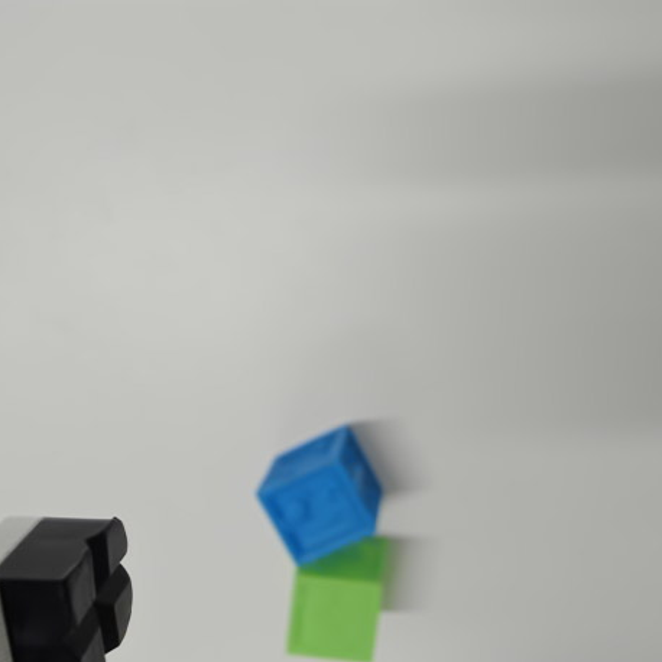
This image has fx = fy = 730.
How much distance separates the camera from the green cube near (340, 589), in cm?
The depth is 44.0 centimeters.

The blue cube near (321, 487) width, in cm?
It's about 6.7 centimeters across.

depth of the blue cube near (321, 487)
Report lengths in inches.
Roughly 16.9 inches from the viewpoint.

